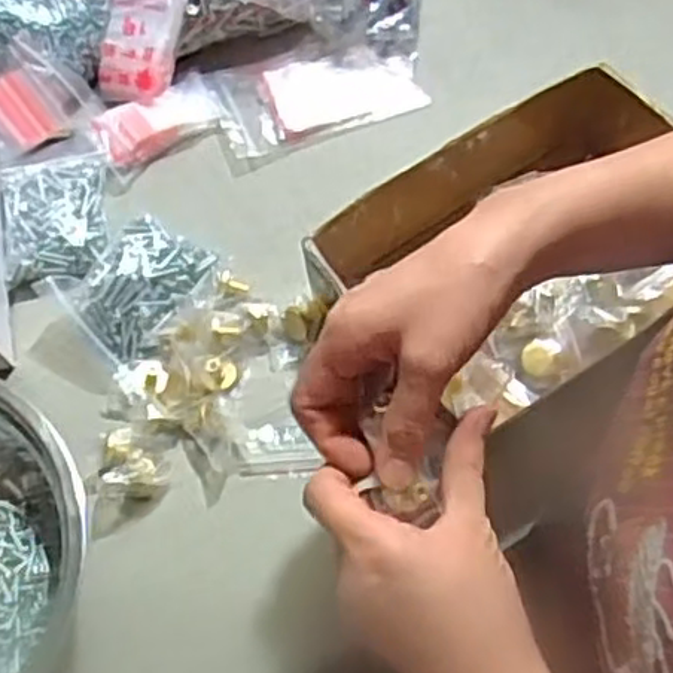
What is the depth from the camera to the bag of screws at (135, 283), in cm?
60.1
